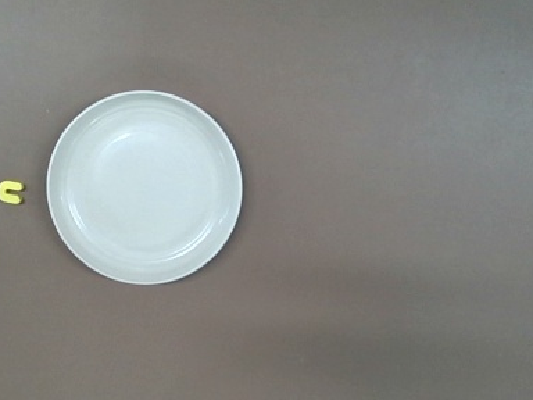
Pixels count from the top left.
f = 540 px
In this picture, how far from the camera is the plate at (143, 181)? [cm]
56.4 centimeters.

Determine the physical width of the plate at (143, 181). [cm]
19.6 centimeters.

